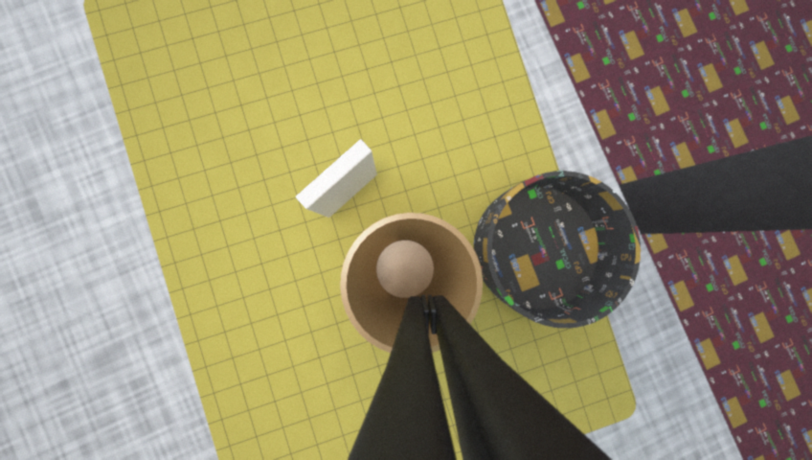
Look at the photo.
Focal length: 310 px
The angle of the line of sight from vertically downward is 3°.
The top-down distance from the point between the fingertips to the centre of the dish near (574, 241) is 10.9 cm.
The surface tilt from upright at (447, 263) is 7°.
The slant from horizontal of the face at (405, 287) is 0°.
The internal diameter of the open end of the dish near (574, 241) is 10.4 cm.
